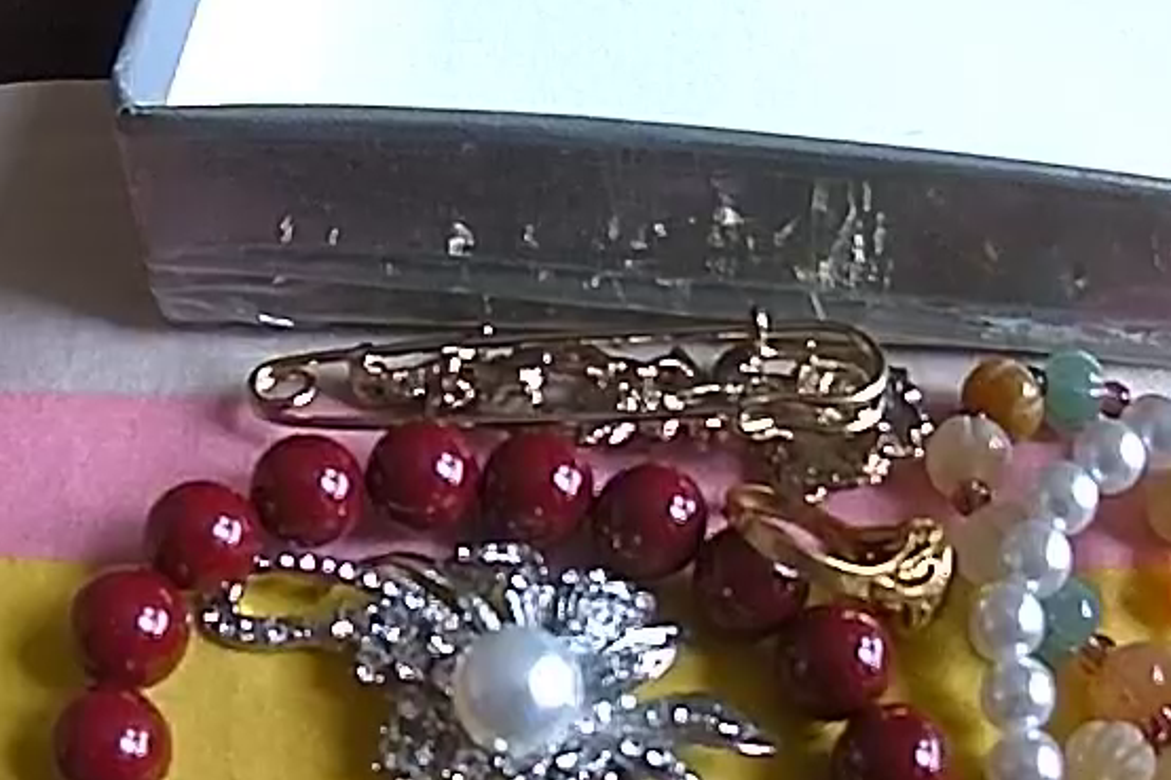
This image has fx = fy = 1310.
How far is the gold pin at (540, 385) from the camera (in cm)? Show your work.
Physical size ≈ 7.5 cm
Endpoints: (265, 362), (926, 419)
Apparent size = sqrt((926 - 265)^2 + (419 - 362)^2) = 663 px
Depth = focal length * physical size / apparent size = 1310 * 7.5 / 663 = 14.8 cm
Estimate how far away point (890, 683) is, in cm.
12.2
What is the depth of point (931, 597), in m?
0.12
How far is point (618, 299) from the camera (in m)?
0.14
